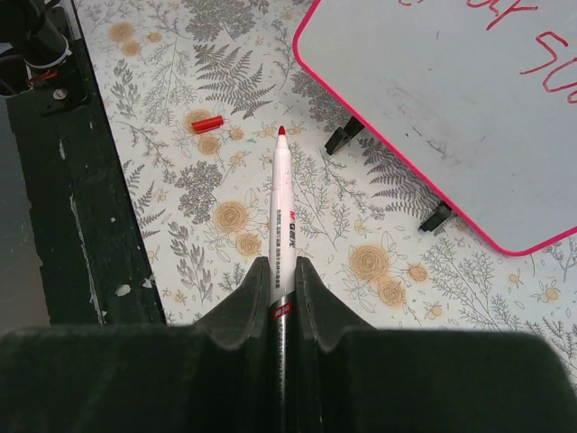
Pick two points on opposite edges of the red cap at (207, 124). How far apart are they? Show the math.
Physical size ≈ 4.0 cm
Edge pixels: (193, 128), (223, 120)
Apparent size = √((223 − 193)² + (128 − 120)²) = 31 px
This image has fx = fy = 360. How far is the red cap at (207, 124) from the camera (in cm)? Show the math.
Distance = focal length × physical size / apparent size = 360 × 4.0 / 31 = 46.5 cm
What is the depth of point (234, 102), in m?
0.49
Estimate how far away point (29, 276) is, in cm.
41.3
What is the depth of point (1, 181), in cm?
45.7
